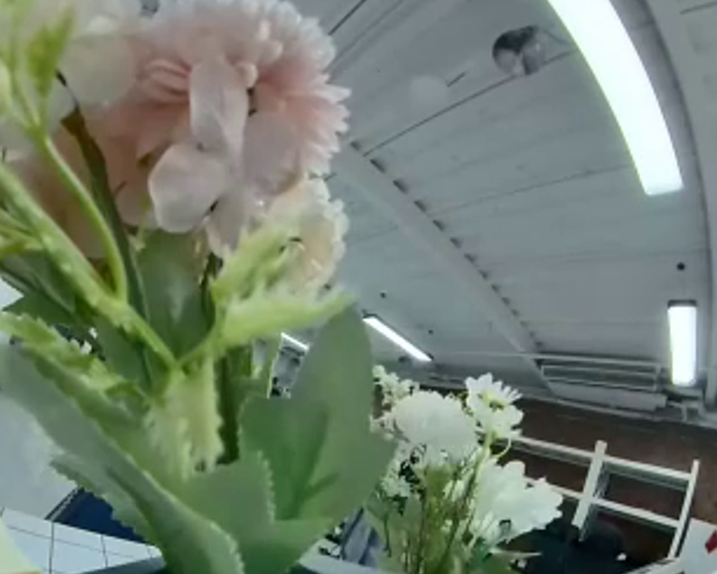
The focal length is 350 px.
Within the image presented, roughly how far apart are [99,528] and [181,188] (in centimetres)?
59.1

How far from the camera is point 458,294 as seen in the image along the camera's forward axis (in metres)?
3.720

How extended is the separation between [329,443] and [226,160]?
8.0cm

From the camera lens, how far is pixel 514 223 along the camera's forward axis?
273.0 centimetres

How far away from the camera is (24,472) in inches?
71.75

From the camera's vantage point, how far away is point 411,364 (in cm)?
447.9

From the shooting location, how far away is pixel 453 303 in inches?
154.44

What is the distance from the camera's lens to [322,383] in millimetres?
95

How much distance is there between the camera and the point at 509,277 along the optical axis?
129.80 inches

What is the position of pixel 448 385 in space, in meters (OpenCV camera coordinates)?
(1.116, 1.130, 4.309)

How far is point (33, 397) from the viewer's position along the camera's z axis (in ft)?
0.179

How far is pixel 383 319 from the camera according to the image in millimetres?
4253

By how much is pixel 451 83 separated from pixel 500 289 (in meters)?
2.230

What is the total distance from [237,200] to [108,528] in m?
0.594

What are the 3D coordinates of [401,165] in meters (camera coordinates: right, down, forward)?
(0.315, -0.835, 2.582)

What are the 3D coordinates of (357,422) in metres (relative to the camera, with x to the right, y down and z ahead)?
(0.001, 0.036, 0.093)

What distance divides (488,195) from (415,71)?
3.283 feet

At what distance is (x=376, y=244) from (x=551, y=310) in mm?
1765
